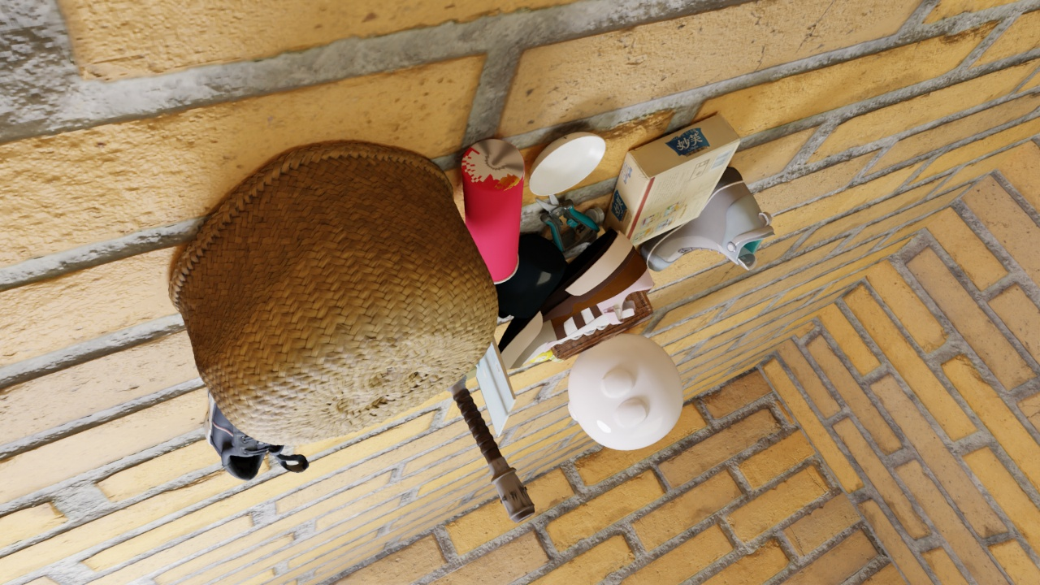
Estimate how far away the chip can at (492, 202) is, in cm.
88.1
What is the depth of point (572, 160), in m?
0.877
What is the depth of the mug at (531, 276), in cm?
107.0
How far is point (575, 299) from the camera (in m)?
1.086
